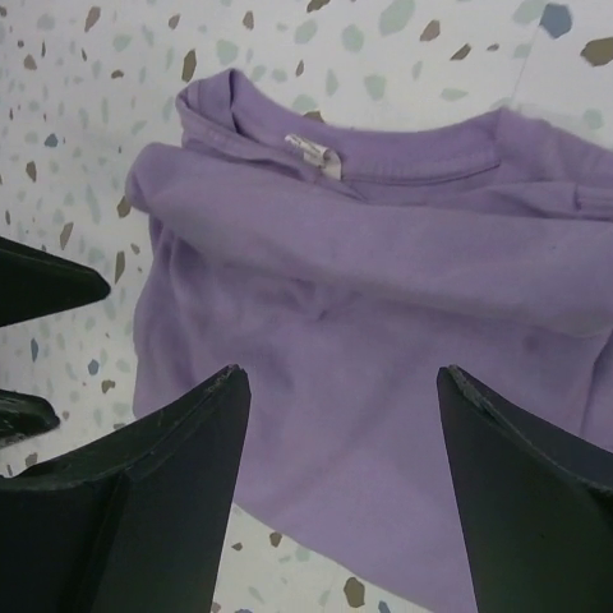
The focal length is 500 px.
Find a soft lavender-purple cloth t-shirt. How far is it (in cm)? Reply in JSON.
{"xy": [496, 245], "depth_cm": 18.6}
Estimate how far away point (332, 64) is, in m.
0.272
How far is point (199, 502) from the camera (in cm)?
10.0
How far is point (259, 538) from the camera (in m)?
0.329
